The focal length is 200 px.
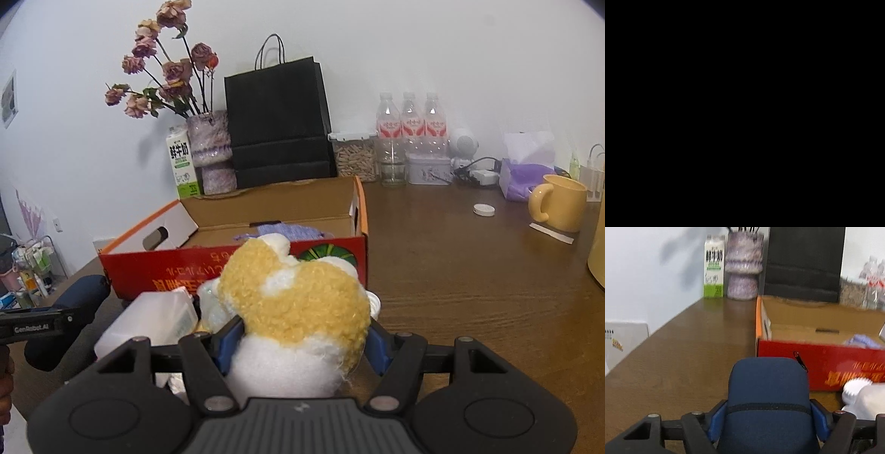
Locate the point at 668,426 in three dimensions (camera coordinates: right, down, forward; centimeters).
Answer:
(-4.0, 4.3, 9.0)

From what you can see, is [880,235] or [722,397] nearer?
[722,397]

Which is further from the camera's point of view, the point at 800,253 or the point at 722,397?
the point at 800,253

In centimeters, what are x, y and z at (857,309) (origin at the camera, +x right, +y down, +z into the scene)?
(26.2, -7.7, 41.6)

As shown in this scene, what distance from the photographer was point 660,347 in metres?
0.363

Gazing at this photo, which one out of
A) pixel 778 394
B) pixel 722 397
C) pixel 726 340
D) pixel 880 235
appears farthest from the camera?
pixel 880 235

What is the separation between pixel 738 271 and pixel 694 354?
1.371ft

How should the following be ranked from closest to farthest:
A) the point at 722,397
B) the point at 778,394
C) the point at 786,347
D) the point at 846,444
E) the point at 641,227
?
the point at 846,444 → the point at 778,394 → the point at 786,347 → the point at 722,397 → the point at 641,227

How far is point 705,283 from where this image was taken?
28.12 inches

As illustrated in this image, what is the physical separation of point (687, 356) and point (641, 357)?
9.0 centimetres

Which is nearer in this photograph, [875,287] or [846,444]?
[846,444]

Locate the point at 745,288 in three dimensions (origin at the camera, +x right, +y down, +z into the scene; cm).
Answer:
(0.0, -18.5, 69.7)

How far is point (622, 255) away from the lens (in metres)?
0.820

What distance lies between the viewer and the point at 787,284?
2.171 ft

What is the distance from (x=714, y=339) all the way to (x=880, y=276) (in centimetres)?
70.1

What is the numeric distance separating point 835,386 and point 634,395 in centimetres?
27.2

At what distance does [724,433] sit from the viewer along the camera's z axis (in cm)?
10.5

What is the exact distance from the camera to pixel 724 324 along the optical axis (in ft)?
1.561

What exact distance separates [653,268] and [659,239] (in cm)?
14.4

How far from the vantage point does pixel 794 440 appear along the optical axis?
0.308 feet

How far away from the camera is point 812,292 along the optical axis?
653 mm

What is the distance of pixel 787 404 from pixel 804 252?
630 millimetres

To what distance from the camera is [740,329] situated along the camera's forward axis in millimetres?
450
